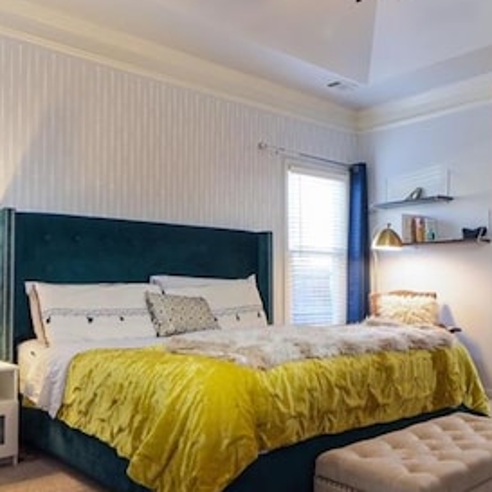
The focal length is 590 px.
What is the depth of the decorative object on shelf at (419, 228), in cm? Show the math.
Edge pixels: (401, 228), (437, 228)
Actual size ≈ 34.5 cm
Apparent size = 437 − 401 = 36 px
Distance = focal length × actual size ÷ apparent size = 590 × 34.5 ÷ 36 = 565.4 cm
